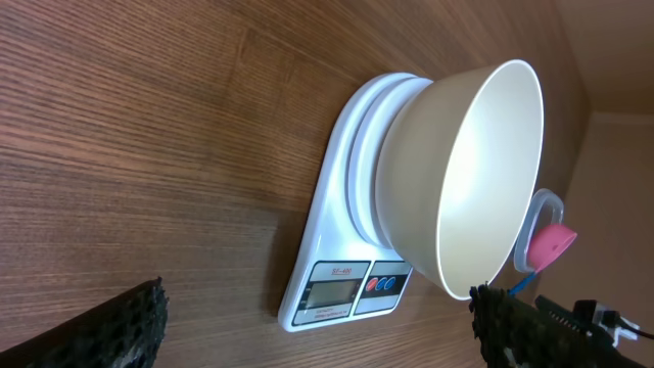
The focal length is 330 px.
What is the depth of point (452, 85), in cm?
19.7
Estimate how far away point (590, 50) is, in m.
0.598
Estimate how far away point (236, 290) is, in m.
0.226
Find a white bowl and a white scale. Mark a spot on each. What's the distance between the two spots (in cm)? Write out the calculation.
White bowl: pixel (457, 202), depth: about 30.7 cm
White scale: pixel (345, 286), depth: about 27.4 cm
Difference across the image: about 12.5 cm
Depth difference = 30.7 - 27.4 = 3.3 cm
Straight-line distance = sqrt(difference across the image^2 + depth difference^2) = sqrt(12.5^2 + 3.3^2) = 12.9 cm
